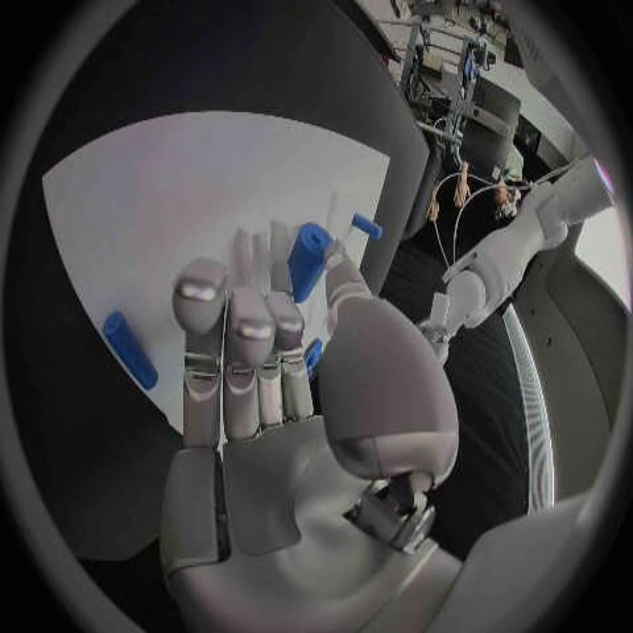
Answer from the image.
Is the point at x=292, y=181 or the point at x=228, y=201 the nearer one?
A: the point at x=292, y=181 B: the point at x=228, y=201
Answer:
B
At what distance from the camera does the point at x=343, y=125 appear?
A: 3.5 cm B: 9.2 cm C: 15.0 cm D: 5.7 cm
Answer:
C
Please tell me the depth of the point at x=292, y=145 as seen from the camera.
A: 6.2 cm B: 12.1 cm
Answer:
B
